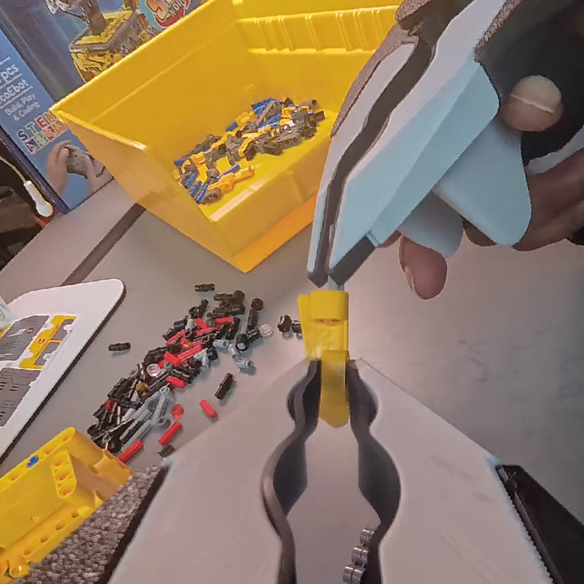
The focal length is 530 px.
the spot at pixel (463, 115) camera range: 0.152 m.
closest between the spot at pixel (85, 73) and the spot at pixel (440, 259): The spot at pixel (440, 259).
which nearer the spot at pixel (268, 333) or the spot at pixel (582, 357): The spot at pixel (582, 357).
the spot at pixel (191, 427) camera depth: 0.295 m.
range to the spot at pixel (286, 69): 0.584 m.
